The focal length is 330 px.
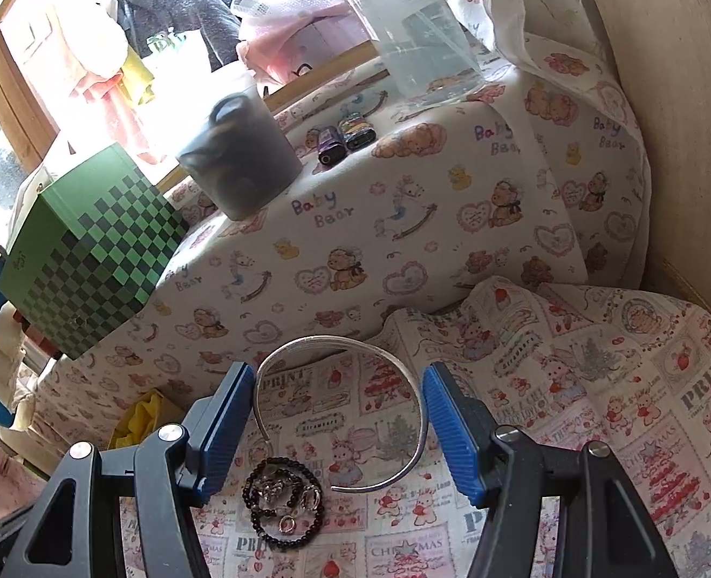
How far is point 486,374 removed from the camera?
0.21 metres

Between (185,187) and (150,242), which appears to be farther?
(185,187)

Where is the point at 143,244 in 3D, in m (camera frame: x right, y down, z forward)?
(-0.192, -0.040, 0.255)

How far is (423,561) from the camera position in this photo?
0.14 metres

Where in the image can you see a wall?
(690, 107)

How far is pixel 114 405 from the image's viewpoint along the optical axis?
372 millimetres

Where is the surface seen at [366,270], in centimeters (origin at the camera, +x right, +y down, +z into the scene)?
(0.8, -1.4, 25.4)

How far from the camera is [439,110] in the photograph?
193 millimetres

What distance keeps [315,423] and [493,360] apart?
14.5cm

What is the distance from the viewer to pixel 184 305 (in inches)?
10.28

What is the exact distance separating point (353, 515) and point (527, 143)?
0.878 feet

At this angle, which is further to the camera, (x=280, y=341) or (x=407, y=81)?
(x=280, y=341)

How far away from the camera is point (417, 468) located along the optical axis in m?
0.18

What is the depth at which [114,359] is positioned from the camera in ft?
0.99

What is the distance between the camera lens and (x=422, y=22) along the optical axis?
0.18 meters

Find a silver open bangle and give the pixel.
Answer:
[340, 344]

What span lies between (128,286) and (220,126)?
0.478ft

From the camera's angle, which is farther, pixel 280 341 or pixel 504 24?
pixel 280 341

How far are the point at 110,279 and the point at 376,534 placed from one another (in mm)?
265
